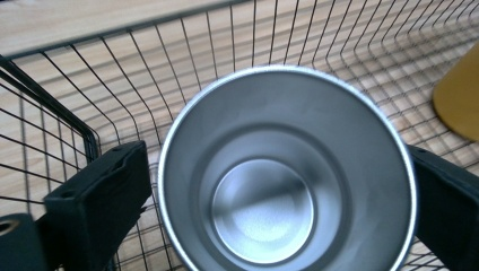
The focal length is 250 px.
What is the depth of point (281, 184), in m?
0.16
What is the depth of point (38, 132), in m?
0.17
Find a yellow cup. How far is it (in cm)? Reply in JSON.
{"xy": [459, 98], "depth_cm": 15.7}
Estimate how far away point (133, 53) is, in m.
0.21
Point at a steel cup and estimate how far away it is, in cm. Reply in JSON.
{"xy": [285, 175], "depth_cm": 15.7}
